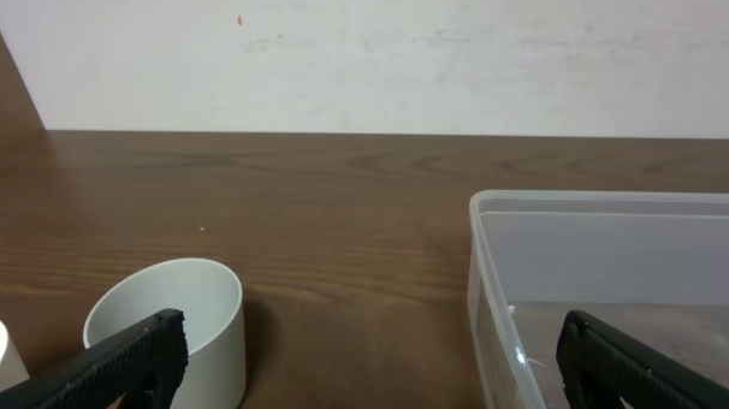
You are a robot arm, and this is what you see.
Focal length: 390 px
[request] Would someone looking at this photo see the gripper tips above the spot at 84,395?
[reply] Yes.
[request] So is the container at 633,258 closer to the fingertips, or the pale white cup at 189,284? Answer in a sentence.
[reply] Weighing the container against the pale white cup at 189,284, the one closer to the hand is the pale white cup.
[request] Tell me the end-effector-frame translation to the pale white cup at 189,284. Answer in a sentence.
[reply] Shift 11.3 cm to the left, 8.8 cm down and 12.7 cm forward.
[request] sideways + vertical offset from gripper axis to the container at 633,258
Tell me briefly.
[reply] Move 20.7 cm to the right and 10.4 cm down.
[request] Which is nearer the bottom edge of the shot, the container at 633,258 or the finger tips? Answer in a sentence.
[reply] The finger tips are closer to the bottom edge than the container at 633,258.
